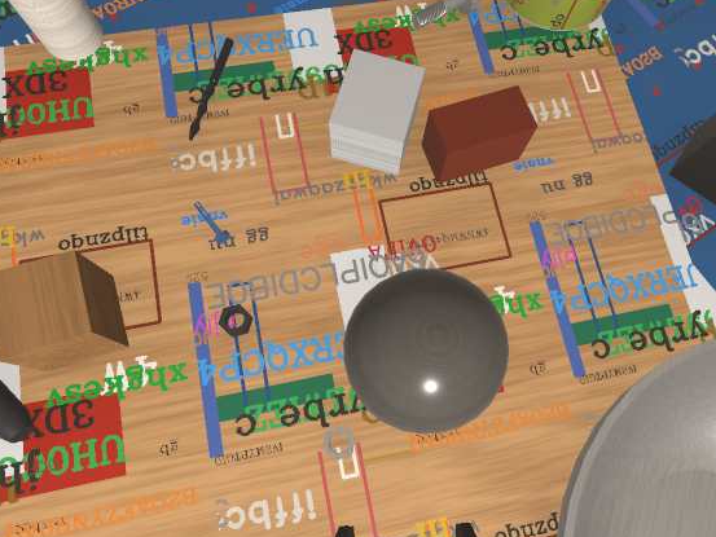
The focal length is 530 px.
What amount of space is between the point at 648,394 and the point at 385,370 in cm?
11.0

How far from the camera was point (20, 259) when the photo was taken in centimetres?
25.8

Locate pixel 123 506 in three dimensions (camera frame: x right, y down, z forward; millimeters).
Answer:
(-98, 101, 224)

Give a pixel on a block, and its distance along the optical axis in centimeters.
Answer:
(53, 312), 21.3 centimeters

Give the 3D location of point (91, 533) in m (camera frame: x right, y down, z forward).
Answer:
(-0.110, 0.111, 0.221)

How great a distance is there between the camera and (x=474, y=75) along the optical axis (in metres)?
0.292

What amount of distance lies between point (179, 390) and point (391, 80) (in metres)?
0.173

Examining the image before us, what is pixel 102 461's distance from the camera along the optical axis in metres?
0.230

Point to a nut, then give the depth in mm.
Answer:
[328, 443], 225 mm

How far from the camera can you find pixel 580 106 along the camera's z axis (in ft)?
0.940

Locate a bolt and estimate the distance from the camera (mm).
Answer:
(220, 234), 254 mm

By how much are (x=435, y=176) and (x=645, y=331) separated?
13.0 cm

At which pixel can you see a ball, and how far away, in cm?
(426,351), 17.8 cm

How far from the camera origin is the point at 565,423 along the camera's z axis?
0.768 ft

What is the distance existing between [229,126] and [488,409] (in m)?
0.192

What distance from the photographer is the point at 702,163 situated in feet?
0.845

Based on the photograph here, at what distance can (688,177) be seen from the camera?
10.64 inches

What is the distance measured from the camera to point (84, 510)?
8.80 inches
